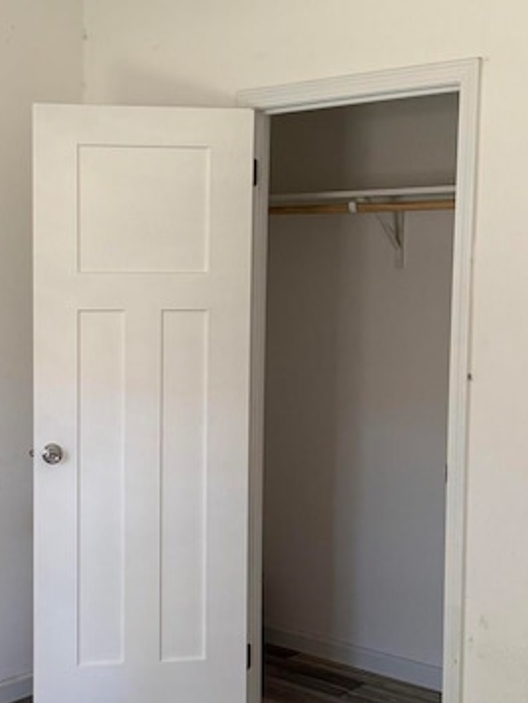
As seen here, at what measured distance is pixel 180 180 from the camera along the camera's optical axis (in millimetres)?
3488

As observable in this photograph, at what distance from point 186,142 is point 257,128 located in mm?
265

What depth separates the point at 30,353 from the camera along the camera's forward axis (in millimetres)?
3846

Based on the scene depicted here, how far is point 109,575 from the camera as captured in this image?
3.52 meters

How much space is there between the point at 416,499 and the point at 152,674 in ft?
4.04

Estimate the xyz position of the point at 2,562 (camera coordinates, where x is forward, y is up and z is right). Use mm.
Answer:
(3758, -742, -918)

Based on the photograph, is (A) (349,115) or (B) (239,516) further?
(A) (349,115)

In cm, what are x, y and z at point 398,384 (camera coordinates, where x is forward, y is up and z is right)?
(422, -13, 50)

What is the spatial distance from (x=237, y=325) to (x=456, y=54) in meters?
1.05

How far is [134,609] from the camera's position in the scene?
3541 mm

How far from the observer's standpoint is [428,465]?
13.6 feet

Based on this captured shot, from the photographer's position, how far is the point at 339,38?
3407 mm

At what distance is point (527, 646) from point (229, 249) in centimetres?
147

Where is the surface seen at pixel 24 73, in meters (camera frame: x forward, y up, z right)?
(3.79, 0.98, -0.84)

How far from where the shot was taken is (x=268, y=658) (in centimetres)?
437

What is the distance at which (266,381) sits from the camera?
458 cm

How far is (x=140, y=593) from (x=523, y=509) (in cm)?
125

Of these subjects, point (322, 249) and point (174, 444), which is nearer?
point (174, 444)

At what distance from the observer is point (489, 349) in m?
3.13

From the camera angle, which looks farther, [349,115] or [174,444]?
[349,115]

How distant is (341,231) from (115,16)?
118cm
